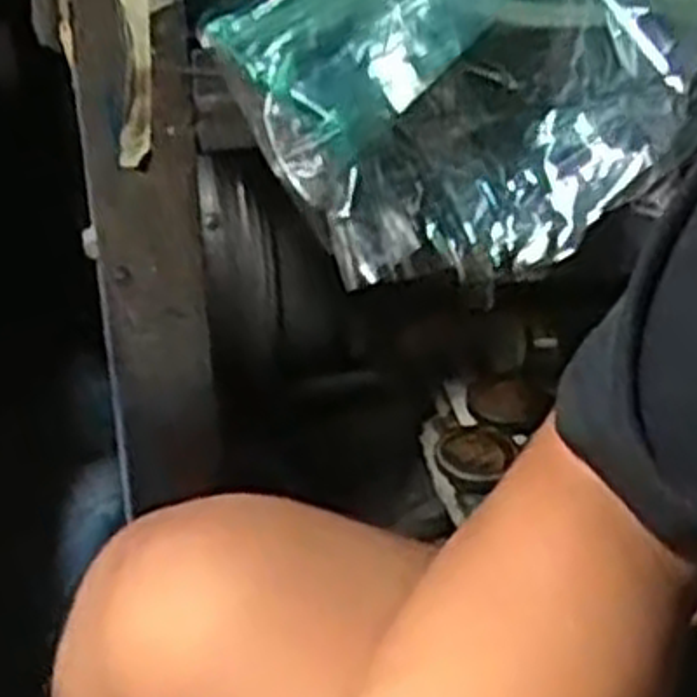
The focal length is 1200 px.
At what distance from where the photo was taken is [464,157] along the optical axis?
0.57m

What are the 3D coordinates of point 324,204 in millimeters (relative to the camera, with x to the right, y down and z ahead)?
(-10, -60, 513)

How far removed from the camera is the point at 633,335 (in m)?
0.36

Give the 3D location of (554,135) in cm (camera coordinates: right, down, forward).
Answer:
(9.8, -10.1, 56.6)

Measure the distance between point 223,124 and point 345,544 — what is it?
22.4 cm

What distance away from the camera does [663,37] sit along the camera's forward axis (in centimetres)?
56.9

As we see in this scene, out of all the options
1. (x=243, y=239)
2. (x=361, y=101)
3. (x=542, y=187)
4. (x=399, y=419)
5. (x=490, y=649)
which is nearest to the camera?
(x=490, y=649)

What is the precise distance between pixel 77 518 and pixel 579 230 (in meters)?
0.48

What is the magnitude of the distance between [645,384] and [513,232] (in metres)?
0.22

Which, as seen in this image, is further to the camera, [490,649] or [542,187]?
[542,187]

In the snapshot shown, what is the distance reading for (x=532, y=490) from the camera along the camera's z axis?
37.8 cm

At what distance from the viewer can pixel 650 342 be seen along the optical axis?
35.1cm

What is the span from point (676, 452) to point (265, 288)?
3.359ft

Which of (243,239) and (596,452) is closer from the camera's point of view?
(596,452)

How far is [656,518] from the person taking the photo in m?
0.35

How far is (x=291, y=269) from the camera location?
1345 mm

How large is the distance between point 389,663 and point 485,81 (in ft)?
1.03

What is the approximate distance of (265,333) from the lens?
1.40m

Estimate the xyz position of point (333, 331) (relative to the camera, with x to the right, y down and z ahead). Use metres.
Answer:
(-0.017, -0.019, 1.445)

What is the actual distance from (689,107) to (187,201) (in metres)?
0.23

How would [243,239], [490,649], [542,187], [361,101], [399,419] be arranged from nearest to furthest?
[490,649]
[361,101]
[542,187]
[243,239]
[399,419]

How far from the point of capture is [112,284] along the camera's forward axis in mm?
574

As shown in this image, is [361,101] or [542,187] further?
[542,187]
